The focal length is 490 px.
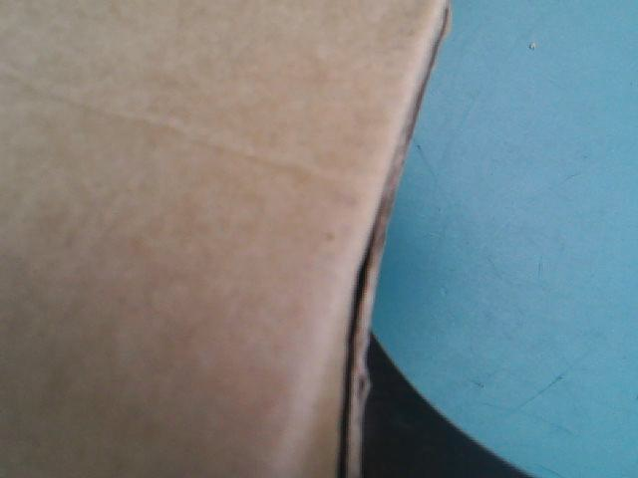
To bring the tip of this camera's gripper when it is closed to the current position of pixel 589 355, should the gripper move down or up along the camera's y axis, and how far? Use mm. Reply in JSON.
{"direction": "down", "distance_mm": 34}

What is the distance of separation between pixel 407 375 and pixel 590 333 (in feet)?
0.290

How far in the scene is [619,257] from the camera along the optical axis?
0.760ft

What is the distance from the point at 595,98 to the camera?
229 millimetres

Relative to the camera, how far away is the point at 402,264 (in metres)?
0.243

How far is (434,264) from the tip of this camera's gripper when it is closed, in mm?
132

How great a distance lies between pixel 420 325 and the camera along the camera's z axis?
0.244 m

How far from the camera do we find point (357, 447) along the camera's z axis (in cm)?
7.0

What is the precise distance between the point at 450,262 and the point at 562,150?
7.3 centimetres

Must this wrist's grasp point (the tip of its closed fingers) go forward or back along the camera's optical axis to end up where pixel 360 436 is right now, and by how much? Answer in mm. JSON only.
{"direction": "back", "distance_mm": 51}

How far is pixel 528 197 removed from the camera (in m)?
0.235

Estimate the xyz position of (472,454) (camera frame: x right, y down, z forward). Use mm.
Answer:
(20, 31, 65)

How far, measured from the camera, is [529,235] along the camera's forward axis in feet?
0.773

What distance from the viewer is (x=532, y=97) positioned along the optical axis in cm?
23.2

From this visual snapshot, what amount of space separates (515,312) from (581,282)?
0.033 metres

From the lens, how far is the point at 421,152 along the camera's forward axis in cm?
23.9

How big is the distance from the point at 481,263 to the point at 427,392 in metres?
0.070

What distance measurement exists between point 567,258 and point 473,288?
0.045 metres

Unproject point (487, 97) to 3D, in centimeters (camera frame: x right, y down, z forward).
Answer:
(8.0, -5.6, 23.5)

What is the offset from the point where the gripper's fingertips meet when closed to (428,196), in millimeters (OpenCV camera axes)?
(52, -42, 118)

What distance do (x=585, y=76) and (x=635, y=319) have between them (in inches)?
4.55

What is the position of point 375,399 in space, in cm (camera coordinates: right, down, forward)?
(0.9, 3.0, 8.0)
